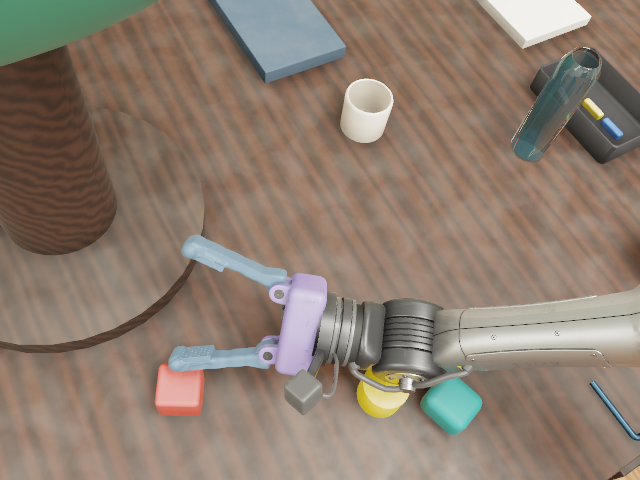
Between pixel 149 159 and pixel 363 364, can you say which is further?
pixel 149 159

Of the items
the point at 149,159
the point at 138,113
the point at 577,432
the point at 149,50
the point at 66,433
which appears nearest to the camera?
the point at 66,433

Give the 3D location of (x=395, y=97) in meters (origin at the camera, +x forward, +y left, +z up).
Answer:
(0.841, -0.106, 0.201)

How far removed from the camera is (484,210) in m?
0.762

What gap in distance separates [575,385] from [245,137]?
0.493 m

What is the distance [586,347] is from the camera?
0.448m

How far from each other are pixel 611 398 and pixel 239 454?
407 millimetres

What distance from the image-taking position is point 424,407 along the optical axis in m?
0.611

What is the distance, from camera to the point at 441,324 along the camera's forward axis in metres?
0.528

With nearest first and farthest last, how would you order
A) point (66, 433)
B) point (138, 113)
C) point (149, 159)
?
point (66, 433)
point (149, 159)
point (138, 113)

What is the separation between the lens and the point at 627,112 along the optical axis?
87.2 cm

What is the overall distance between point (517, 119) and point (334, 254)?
353 mm

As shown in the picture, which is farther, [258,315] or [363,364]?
[258,315]

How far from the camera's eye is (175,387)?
567mm

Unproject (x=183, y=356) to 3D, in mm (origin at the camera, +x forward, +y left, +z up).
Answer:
(563, 128, -110)

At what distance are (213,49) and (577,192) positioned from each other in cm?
53.7

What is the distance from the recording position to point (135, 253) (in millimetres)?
644

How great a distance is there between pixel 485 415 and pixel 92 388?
0.406 m

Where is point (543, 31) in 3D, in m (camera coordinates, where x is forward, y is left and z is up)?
(0.920, -0.344, 0.321)

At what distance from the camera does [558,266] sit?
28.86 inches

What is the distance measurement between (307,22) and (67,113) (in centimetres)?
46.7

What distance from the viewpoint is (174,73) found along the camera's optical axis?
81.7cm
